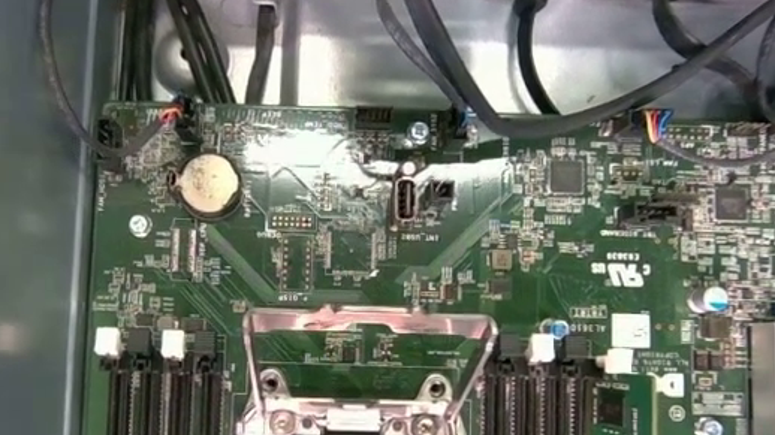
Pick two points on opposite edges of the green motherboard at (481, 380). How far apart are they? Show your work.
Real size ≈ 22.4 cm
Opposite edges: (88, 375), (750, 385)
Apparent size = sqrt((750 - 88)^2 + (385 - 375)^2) = 662 px
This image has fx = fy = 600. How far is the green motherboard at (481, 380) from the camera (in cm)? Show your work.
Distance from the camera = focal length * real size / apparent size = 600 * 22.4 / 662 = 20.3 cm
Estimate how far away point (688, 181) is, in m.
0.205
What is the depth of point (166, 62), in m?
0.223
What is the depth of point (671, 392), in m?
0.200
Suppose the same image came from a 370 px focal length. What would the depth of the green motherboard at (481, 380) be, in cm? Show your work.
Distance from the camera = focal length * real size / apparent size = 370 * 22.4 / 662 = 12.5 cm
